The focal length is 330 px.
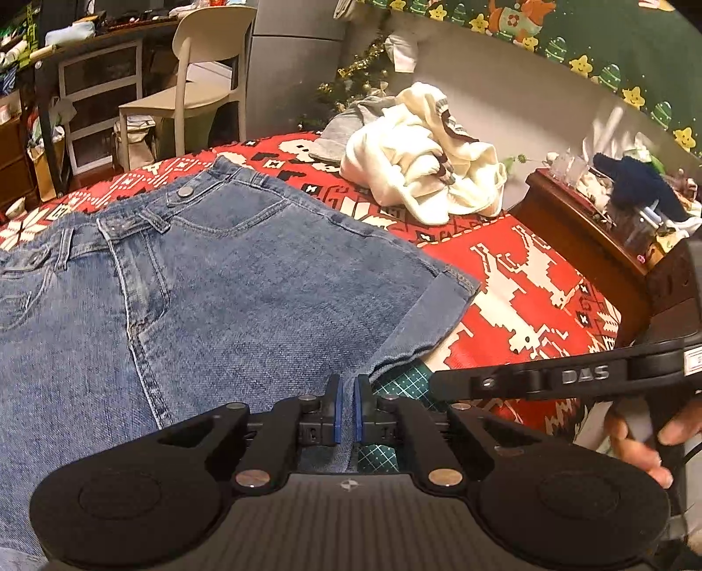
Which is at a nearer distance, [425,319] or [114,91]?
[425,319]

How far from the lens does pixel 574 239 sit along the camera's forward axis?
2.169ft

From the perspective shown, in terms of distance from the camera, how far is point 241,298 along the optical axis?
23.1cm

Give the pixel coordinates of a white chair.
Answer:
(198, 79)

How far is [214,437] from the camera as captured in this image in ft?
0.245

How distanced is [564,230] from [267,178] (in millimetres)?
714

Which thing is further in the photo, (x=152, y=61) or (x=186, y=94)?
(x=152, y=61)

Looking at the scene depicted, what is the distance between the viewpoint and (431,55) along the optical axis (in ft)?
3.472

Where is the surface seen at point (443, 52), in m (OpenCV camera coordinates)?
(0.384, -1.055, 1.010)

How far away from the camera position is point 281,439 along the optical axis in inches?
3.09

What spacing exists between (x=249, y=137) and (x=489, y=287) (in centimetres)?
155.0

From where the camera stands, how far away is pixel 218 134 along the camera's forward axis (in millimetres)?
1436

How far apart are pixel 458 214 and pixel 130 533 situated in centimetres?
42.7

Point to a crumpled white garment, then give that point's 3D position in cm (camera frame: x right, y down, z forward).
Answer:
(421, 167), at (7.9, -15.6, 33.6)

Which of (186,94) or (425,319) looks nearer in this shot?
(425,319)

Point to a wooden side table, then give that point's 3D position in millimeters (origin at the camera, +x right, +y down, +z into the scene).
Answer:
(571,211), at (533, -232, 636)

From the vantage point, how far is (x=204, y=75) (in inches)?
42.59

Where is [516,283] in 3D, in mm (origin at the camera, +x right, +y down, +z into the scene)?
(186, -27, 333)

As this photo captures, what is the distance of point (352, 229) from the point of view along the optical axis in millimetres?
316

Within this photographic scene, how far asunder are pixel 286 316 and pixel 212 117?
4.916 feet
